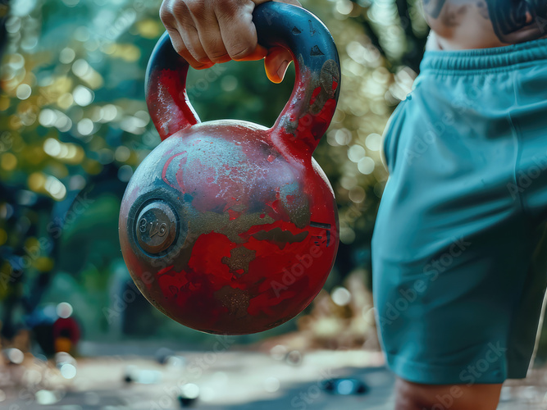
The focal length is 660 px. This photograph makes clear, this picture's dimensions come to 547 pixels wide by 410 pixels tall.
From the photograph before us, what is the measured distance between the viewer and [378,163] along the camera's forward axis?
1139 cm

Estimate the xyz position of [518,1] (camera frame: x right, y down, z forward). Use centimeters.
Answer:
(51, -43, 141)

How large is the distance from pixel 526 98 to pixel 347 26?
8577mm

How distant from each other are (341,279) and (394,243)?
1106cm

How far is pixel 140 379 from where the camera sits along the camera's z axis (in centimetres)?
739

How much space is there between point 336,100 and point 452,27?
0.35m

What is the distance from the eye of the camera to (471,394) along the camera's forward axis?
58.7 inches

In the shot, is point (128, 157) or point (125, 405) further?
point (128, 157)

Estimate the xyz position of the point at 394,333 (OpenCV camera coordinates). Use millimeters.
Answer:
(282, 299, 1554)

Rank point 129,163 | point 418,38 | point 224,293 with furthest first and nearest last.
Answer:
point 129,163, point 418,38, point 224,293

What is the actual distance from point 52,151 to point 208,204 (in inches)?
303

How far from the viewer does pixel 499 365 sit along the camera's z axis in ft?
4.87

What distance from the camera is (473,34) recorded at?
1496 millimetres

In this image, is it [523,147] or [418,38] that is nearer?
[523,147]

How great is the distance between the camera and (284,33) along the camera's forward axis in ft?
4.47

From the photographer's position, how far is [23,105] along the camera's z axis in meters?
8.03

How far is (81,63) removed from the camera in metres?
9.25

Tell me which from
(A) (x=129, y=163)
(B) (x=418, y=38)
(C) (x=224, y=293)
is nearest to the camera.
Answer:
(C) (x=224, y=293)

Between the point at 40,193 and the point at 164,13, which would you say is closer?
the point at 164,13

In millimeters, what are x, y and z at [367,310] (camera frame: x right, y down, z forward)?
(1709, 1920, 12111)

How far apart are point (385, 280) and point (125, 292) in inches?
522

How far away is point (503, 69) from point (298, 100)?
44 cm

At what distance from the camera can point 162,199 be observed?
1.27 m
